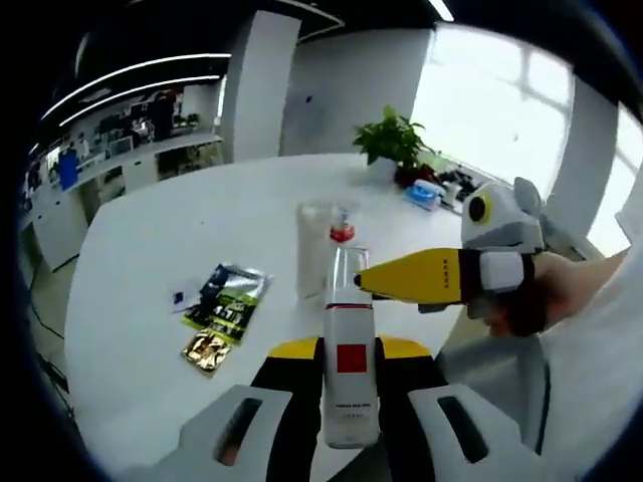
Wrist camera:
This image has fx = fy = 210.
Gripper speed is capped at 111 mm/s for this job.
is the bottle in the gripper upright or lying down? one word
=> Upright
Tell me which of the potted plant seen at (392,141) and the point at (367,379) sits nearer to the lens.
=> The point at (367,379).
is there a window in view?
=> Yes, there's a bright window on the right.
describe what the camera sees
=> A gripper holds a white bottle with a red square over a white table with some packets and a plant, while a hand holds another yellow-tipped gripper beside it in an office.
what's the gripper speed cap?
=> 111 mm/s
